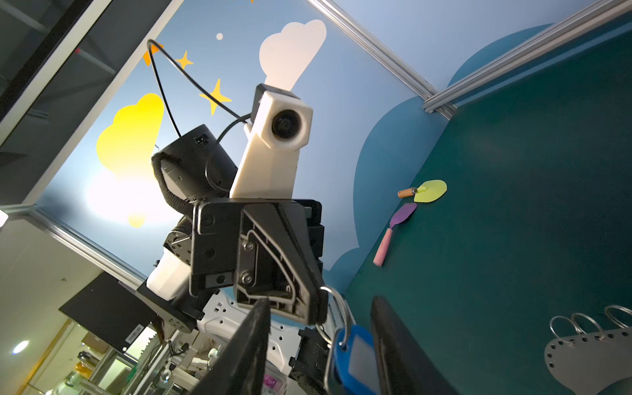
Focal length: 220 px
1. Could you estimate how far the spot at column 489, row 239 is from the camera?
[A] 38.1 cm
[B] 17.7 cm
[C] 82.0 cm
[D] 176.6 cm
A
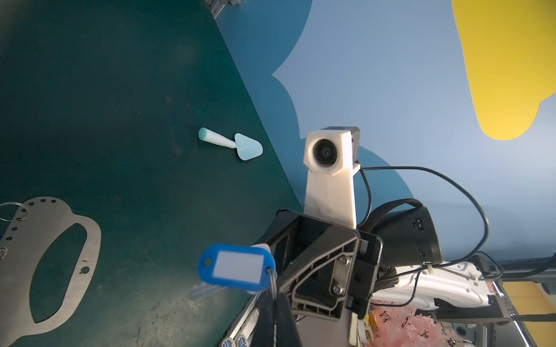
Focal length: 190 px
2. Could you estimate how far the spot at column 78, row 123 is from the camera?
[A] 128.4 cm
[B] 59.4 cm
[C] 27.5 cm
C
